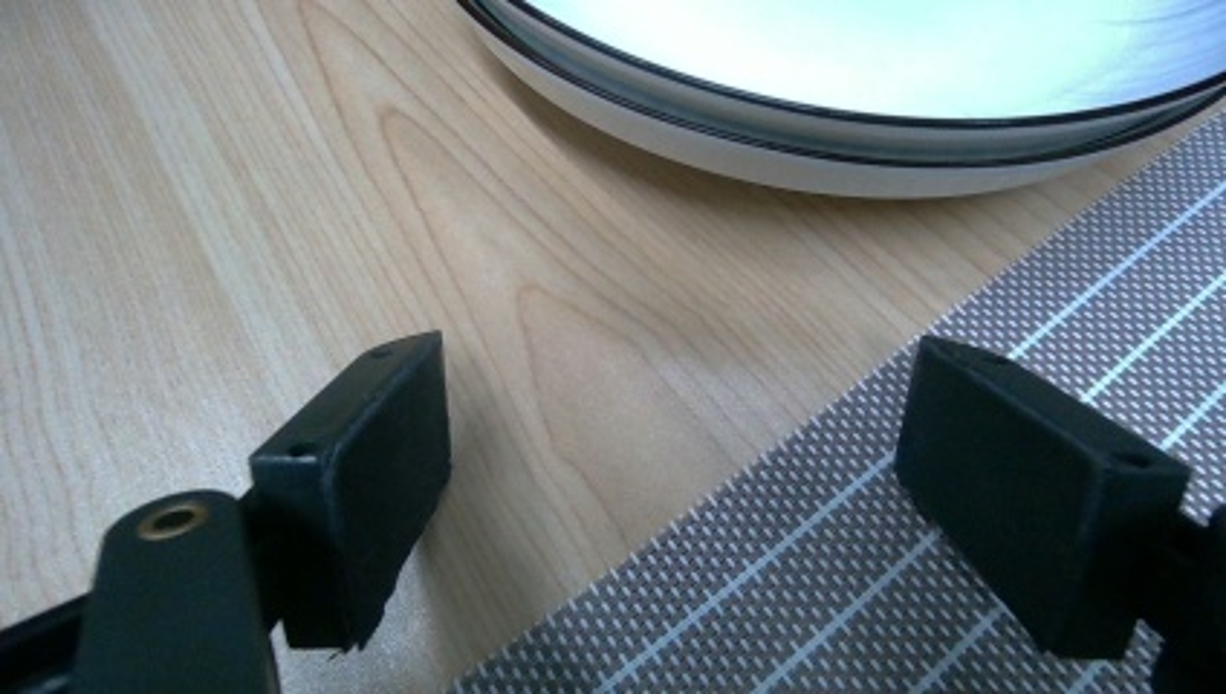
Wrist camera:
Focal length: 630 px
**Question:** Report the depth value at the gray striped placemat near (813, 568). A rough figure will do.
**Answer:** About 95 mm.

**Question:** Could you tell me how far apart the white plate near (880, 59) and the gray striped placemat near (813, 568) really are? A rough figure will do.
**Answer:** About 105 mm.

